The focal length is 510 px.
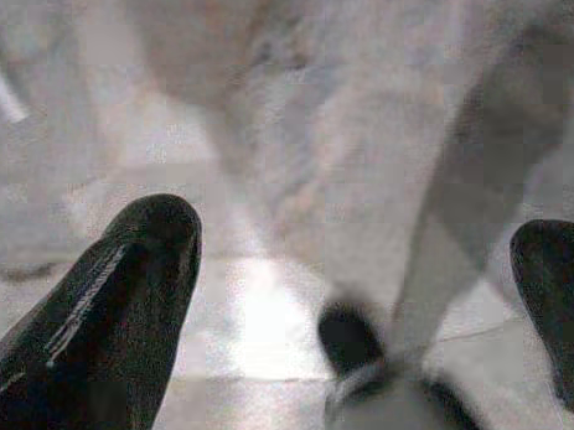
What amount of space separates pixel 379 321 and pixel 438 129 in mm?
259

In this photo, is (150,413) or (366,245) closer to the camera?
(150,413)

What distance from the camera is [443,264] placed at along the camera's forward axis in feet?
2.077

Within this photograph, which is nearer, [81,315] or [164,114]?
[81,315]

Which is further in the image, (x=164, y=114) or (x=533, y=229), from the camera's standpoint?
(x=164, y=114)

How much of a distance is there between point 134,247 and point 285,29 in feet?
2.111

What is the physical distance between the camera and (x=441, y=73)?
0.647m

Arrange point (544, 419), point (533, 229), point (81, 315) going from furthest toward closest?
point (544, 419) > point (533, 229) > point (81, 315)

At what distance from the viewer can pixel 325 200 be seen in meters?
0.650

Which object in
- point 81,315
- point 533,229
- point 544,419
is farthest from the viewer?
point 544,419

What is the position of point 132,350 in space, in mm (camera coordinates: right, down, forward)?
(-21, 18, 71)

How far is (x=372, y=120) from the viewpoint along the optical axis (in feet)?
2.136

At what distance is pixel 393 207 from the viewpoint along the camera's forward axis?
644 mm

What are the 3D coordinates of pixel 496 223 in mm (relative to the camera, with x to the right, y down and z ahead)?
(271, 12, 634)

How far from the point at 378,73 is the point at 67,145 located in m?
0.413

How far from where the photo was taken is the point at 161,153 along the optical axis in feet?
2.179

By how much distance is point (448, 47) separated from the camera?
647mm

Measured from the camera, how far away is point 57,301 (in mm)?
67

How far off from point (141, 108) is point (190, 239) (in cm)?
62.0

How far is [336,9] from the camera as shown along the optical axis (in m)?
0.663

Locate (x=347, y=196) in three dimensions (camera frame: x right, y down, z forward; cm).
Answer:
(7.9, -2.4, 64.8)

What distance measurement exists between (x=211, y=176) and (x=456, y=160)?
1.046 feet

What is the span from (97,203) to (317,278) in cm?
29.6
